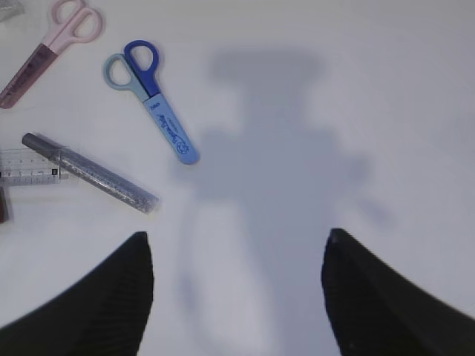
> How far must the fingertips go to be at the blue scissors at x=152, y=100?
~228 mm
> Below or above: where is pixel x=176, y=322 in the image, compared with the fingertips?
below
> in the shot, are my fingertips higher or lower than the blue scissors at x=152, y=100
lower
